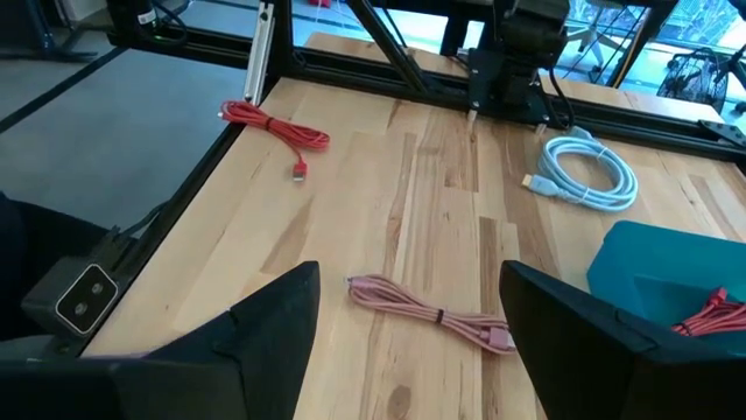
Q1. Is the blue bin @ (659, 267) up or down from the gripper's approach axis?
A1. down

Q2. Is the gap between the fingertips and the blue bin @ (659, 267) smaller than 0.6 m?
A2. yes

